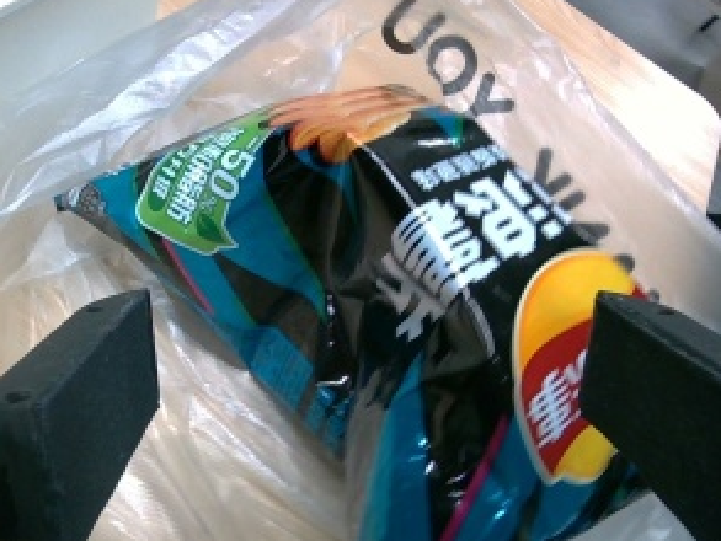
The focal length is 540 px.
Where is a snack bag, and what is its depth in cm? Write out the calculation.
Location: (392, 274)
Edge pixels: (249, 115), (584, 526)
Size in pixels = sqrt((584 - 249)^2 + (526 - 115)^2) = 530 px
Actual size: about 14.7 cm
Depth = focal length * actual size / size in pixels = 540 * 14.7 / 530 = 15.0 cm
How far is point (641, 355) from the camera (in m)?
0.08
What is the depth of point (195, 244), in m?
0.17
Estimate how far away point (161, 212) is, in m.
0.17
